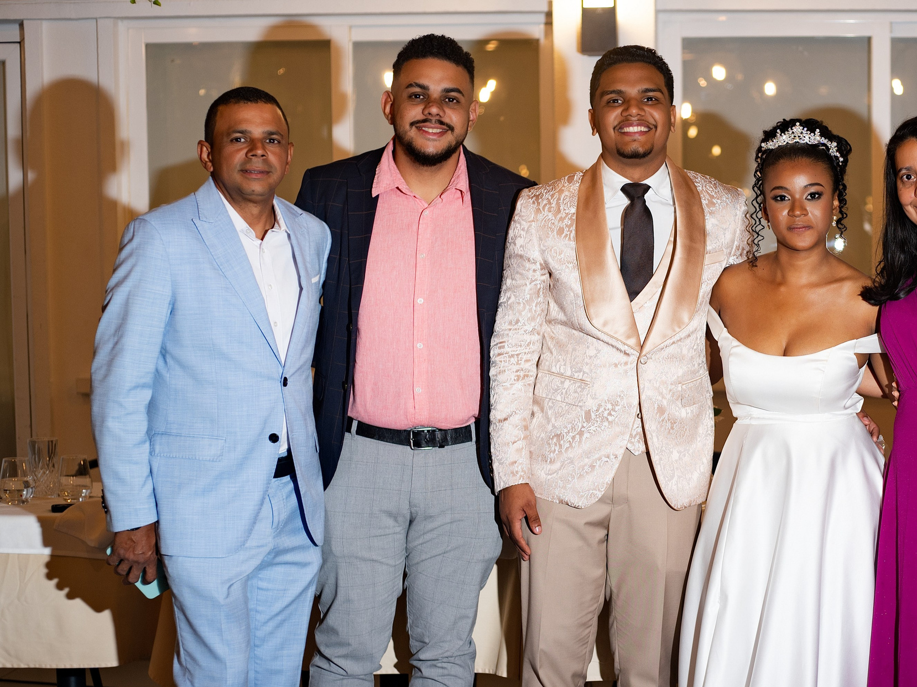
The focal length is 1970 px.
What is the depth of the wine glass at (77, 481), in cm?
482.1
